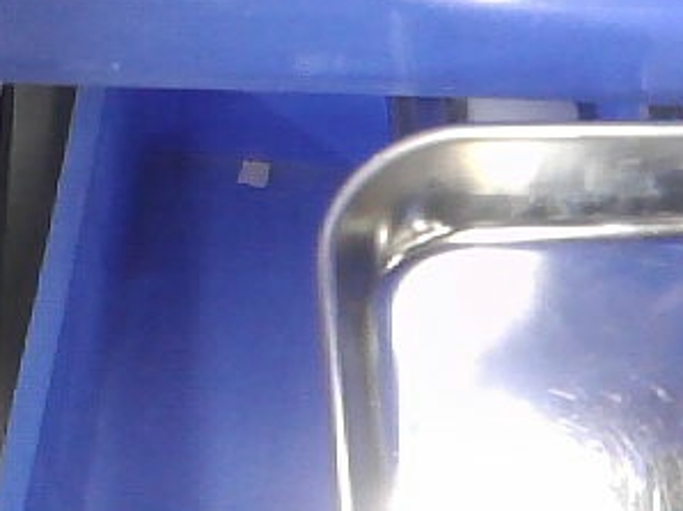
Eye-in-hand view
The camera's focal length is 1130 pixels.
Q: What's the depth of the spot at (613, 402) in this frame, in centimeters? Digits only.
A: 25.7
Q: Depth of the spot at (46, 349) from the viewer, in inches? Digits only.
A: 19.5
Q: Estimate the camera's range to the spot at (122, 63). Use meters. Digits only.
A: 0.231
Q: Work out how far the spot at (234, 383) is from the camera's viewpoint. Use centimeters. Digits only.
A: 73.8
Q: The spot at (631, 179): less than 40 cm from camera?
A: yes
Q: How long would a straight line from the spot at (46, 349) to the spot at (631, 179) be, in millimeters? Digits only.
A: 320
